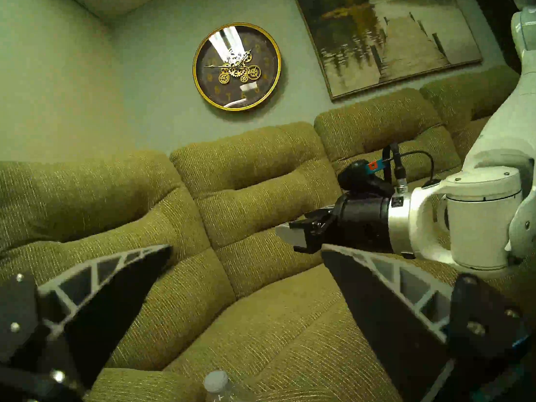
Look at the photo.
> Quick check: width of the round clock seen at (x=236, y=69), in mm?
About 586 millimeters.
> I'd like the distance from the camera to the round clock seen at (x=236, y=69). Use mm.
Roughly 1517 millimeters.
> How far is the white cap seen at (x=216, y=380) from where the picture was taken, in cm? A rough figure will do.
About 23 centimeters.
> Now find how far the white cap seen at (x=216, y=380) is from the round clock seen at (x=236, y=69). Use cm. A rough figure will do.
161 centimeters or so.
